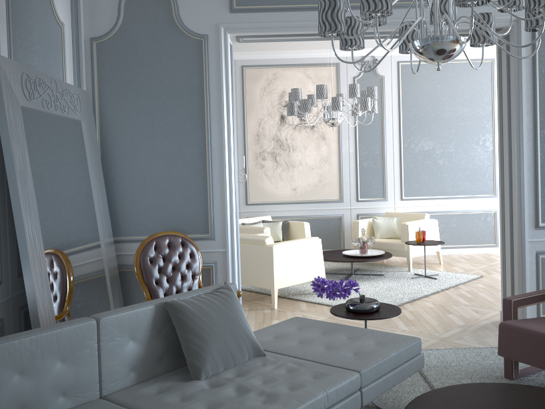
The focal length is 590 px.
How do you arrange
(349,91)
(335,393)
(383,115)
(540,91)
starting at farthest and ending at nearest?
(383,115) → (349,91) → (540,91) → (335,393)

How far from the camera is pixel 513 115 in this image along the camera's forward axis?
4189 mm

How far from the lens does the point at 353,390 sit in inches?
97.1

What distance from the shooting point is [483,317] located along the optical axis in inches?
186

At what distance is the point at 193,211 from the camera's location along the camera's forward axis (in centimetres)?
419

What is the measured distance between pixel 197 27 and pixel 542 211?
277cm

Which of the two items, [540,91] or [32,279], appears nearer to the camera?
[32,279]

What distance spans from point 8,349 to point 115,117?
237cm

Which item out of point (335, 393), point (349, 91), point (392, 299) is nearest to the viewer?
point (335, 393)

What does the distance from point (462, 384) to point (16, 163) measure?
225 cm

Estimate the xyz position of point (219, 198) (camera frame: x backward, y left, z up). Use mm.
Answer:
(-4182, 372, 43)

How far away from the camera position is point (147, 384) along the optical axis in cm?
245

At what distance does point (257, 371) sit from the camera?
2560mm

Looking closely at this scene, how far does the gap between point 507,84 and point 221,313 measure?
284 cm

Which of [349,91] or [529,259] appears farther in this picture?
[349,91]

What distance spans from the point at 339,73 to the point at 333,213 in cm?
186

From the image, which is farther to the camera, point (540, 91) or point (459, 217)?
point (459, 217)

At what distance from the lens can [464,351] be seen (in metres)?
3.85

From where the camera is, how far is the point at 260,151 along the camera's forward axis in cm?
779

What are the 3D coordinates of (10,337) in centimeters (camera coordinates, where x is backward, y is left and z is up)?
(-210, 92, -46)

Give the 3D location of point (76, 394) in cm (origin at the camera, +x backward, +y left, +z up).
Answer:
(-227, 74, -72)

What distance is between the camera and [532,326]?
3.12 m

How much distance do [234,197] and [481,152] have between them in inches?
187
